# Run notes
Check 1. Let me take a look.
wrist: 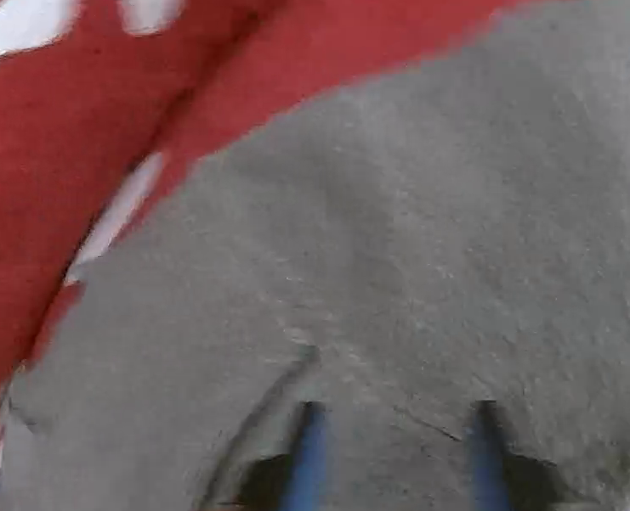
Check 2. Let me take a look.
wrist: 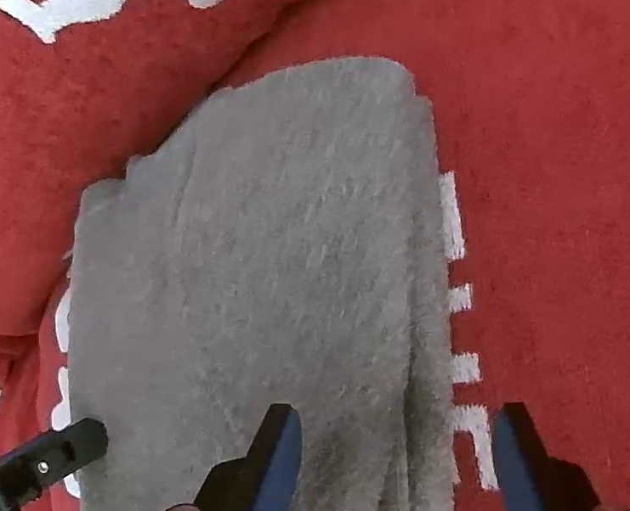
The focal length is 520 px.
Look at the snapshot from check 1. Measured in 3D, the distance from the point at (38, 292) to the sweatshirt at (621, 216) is 37cm.
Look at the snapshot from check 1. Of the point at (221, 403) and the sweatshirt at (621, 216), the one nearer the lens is the sweatshirt at (621, 216).
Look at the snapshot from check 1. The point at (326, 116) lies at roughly 20cm from the camera.
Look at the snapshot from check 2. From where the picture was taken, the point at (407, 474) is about 14cm away.
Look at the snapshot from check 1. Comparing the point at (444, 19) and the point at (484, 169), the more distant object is the point at (444, 19).
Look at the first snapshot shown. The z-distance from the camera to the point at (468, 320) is 15cm.
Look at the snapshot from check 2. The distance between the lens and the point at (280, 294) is 17cm.
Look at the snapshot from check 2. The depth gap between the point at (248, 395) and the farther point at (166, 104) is 12cm.
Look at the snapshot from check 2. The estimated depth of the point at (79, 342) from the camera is 27cm.
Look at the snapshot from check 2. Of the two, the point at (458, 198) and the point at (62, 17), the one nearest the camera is the point at (458, 198).
